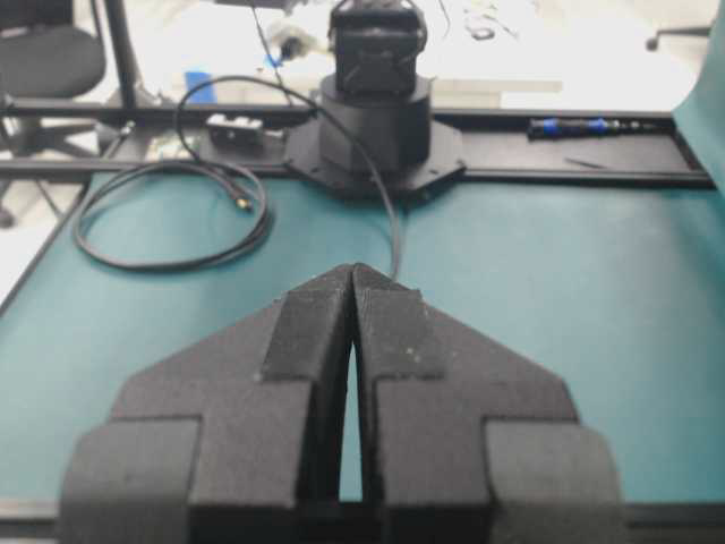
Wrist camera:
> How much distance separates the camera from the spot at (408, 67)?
That's 20.2 in.
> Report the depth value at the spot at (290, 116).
26.4 in from the camera.
